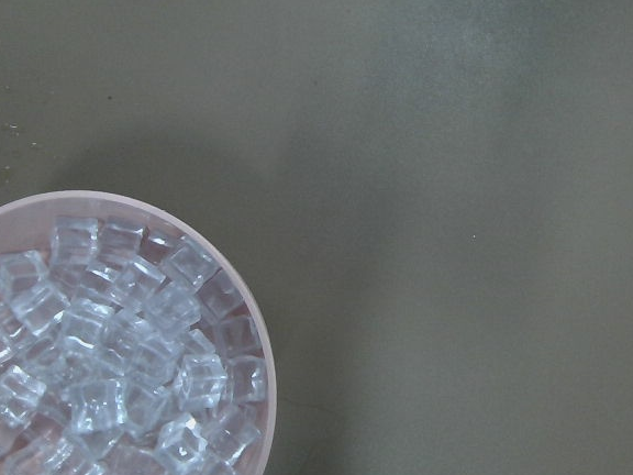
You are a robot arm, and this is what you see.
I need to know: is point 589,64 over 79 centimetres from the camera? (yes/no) no
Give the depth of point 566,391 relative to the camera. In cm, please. about 32 centimetres
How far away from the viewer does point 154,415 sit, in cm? about 28 centimetres
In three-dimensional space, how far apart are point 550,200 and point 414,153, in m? about 0.09 metres
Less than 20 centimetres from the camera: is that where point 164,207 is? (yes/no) no
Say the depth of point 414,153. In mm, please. about 335 millimetres
